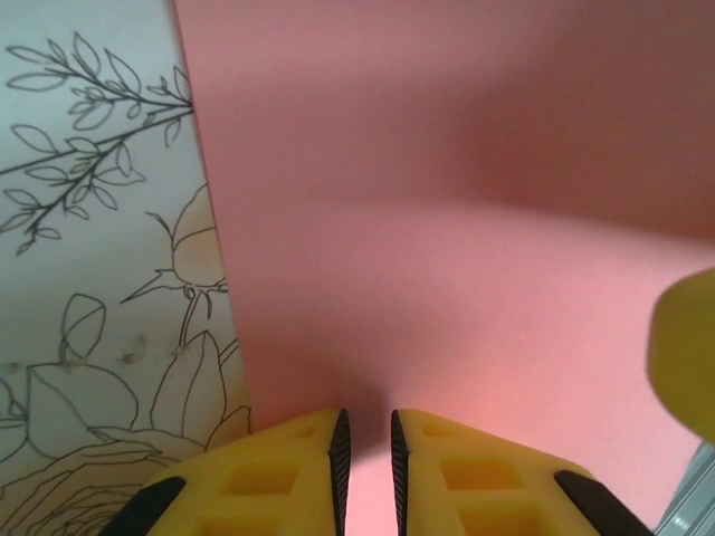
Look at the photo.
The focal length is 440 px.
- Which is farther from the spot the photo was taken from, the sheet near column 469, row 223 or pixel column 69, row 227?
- the sheet near column 469, row 223
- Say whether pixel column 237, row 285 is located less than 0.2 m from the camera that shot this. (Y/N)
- Y
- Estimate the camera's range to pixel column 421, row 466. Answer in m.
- 0.066 m
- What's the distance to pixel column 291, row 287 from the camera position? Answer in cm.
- 8.3 cm
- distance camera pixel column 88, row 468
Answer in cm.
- 7.2 cm
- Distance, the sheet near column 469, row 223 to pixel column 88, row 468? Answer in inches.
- 3.4 in
